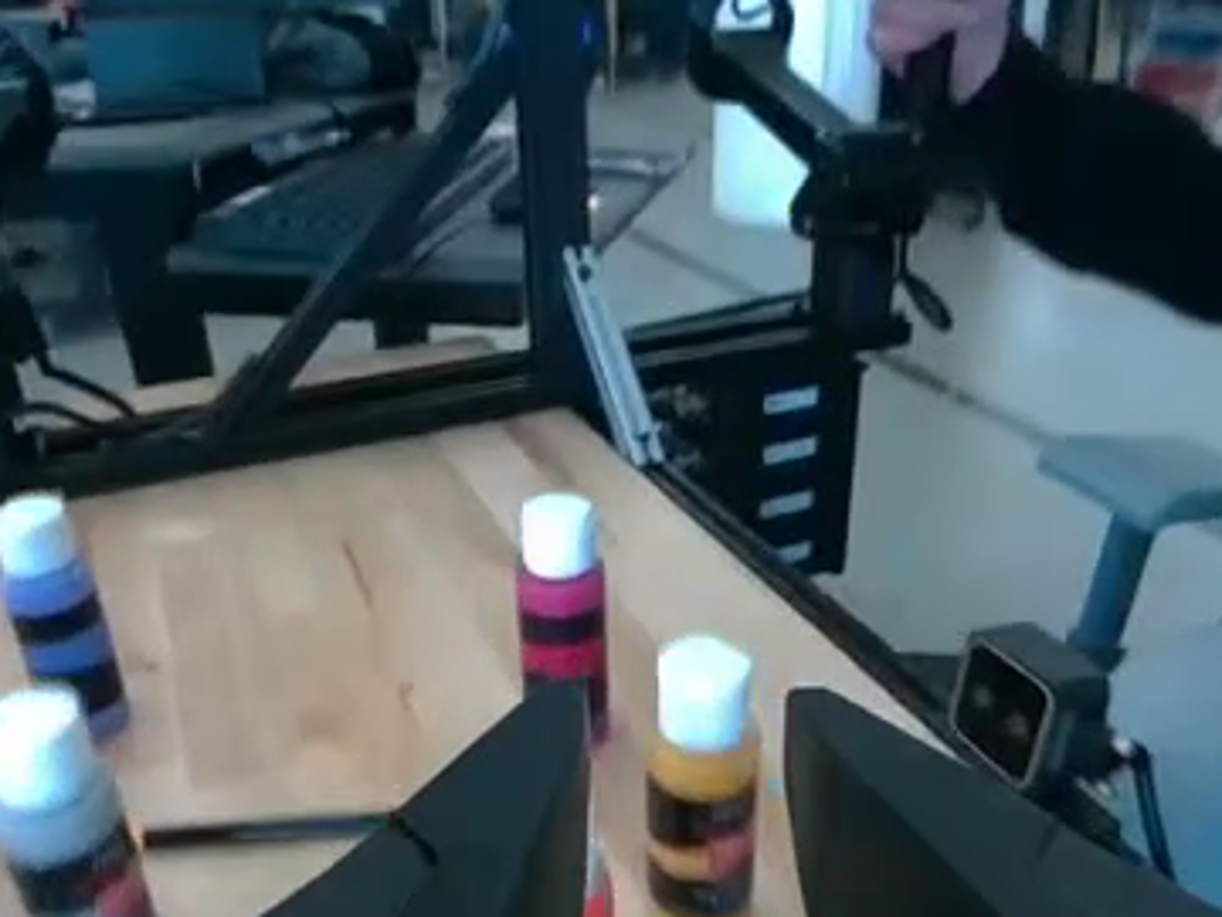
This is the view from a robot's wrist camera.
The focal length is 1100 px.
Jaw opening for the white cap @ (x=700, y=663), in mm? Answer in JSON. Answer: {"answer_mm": 25}
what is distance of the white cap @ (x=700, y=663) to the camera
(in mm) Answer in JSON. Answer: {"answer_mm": 314}
